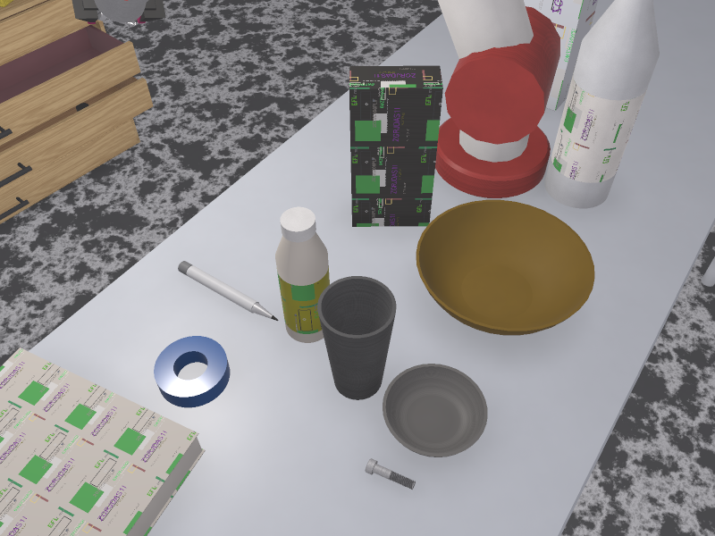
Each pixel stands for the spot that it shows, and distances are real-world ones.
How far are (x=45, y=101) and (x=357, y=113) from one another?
1044 mm

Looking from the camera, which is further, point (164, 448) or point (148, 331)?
point (148, 331)

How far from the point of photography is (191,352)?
636mm

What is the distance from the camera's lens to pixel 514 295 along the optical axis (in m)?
0.69

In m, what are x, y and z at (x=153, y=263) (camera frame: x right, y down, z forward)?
(-0.225, -0.004, 0.735)

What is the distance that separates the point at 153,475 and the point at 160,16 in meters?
0.59

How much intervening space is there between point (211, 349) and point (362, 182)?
0.24 meters

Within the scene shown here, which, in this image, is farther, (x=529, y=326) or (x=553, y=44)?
(x=553, y=44)

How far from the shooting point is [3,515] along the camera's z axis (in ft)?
1.70

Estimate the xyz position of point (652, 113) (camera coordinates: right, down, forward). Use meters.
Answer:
(0.403, -0.211, 0.910)

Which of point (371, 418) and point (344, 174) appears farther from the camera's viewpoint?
point (344, 174)

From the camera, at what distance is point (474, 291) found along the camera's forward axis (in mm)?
699

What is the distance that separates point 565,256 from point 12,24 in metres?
1.30

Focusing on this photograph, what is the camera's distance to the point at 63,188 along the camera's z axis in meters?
1.73

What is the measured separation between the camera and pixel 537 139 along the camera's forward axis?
2.681 ft

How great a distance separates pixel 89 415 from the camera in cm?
57.5

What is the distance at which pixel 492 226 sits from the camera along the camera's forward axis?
28.67 inches

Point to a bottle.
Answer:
[301,273]
